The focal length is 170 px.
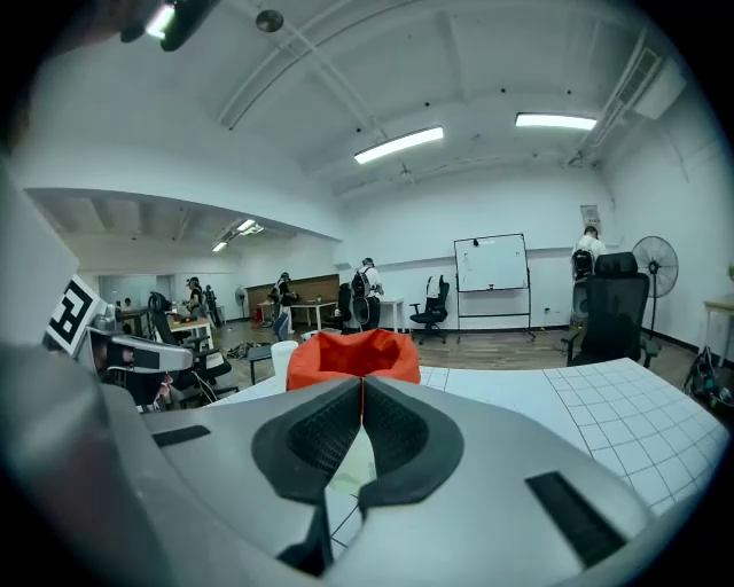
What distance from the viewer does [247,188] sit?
1.908 meters

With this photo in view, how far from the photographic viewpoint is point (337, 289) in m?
4.160

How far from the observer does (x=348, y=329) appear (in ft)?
12.579

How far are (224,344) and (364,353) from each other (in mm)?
4248

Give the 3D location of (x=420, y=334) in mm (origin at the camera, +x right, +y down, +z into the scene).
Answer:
(1047, 816, 3134)

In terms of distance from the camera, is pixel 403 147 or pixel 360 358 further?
pixel 403 147

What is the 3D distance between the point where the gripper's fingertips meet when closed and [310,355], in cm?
16.9

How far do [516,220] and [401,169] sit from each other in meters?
2.266

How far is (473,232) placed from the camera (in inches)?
105.28

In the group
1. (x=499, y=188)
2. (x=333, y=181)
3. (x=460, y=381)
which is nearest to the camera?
(x=460, y=381)

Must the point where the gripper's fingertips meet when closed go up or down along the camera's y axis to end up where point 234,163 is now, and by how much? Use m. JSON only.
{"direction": "up", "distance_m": 1.780}

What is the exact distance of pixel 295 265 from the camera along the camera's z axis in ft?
15.742

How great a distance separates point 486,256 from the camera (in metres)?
2.469

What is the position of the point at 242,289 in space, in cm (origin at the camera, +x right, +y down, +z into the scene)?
(-481.2, -6.2, 600.2)

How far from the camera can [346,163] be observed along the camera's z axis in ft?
8.889

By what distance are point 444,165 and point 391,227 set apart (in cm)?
155.5

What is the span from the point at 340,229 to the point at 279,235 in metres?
2.444

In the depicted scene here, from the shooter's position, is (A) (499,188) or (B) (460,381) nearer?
(B) (460,381)

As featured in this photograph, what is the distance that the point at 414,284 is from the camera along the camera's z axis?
328.7cm

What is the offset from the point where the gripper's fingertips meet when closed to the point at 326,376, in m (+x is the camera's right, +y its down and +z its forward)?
(-0.032, 0.033, 0.054)

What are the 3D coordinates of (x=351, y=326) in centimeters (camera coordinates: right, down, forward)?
(-29.8, 78.5, 380.8)

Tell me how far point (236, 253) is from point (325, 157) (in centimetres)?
556.8

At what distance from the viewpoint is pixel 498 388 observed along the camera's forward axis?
35.1cm

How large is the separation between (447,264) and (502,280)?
981 mm

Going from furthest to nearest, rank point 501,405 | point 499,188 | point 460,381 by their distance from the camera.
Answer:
point 499,188 → point 460,381 → point 501,405

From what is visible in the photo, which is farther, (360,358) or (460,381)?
(460,381)

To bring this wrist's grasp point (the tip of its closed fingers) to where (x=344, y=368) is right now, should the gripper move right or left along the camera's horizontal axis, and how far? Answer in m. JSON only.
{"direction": "left", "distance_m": 0.029}
